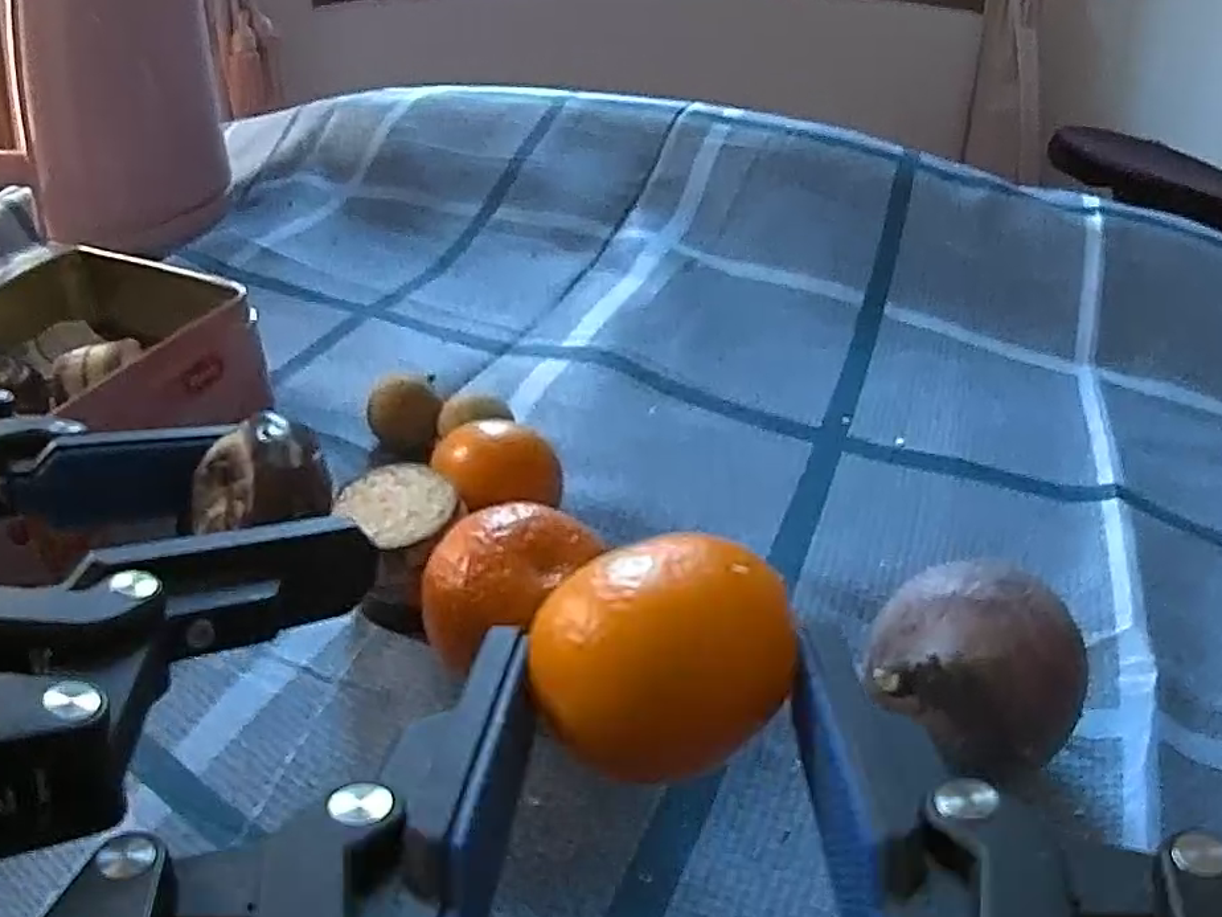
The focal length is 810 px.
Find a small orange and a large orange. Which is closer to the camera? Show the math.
Small orange: pixel (493, 567), depth ~ 16.7 cm
Large orange: pixel (663, 650), depth ~ 10.0 cm
Compare the depths: 10.0 < 16.7
Answer: large orange
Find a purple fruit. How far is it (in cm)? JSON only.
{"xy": [979, 650], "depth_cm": 14.1}
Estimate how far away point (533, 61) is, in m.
1.294
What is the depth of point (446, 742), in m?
0.090
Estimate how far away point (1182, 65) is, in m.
1.810
